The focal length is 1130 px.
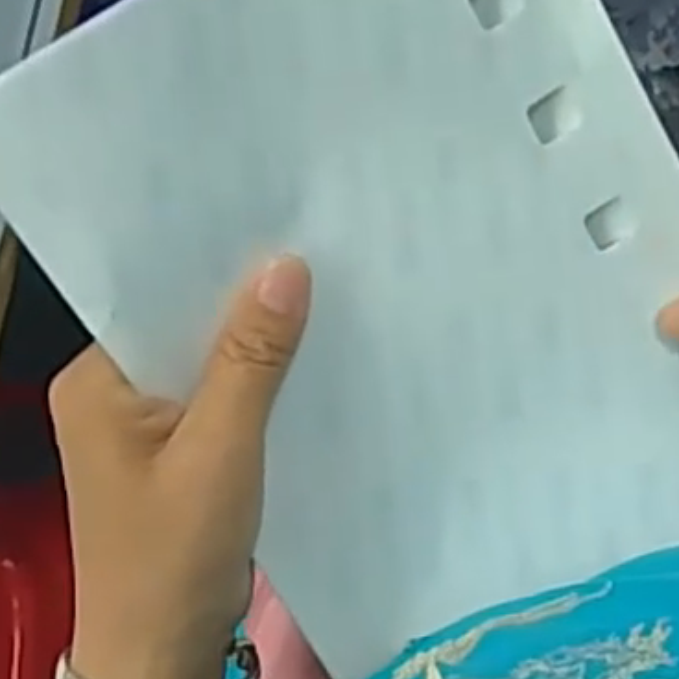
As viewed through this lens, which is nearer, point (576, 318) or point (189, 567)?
point (189, 567)

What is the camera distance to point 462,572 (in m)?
0.349

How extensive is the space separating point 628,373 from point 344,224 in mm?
100

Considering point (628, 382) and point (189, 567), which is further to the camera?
point (628, 382)

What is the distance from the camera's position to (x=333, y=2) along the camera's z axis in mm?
307

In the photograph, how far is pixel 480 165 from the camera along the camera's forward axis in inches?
12.85

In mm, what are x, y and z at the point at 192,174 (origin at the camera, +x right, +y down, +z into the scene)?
(-39, -45, 308)

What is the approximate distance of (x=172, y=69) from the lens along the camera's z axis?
299 mm

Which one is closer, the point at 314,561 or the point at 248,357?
the point at 248,357

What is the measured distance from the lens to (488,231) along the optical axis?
332 millimetres

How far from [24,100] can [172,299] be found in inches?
2.52

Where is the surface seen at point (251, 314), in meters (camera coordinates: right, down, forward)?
(-0.024, -0.007, 0.315)

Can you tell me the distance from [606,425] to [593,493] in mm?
22

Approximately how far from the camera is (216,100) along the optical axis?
30.6cm

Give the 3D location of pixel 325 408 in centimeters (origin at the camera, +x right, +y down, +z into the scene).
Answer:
(-0.4, 2.1, 33.8)

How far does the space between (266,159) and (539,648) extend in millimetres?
149

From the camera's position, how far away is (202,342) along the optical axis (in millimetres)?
317

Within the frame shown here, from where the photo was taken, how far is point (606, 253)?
13.31 inches

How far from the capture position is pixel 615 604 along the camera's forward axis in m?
0.295

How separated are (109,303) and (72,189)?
3.2 centimetres

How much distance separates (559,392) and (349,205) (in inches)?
3.44
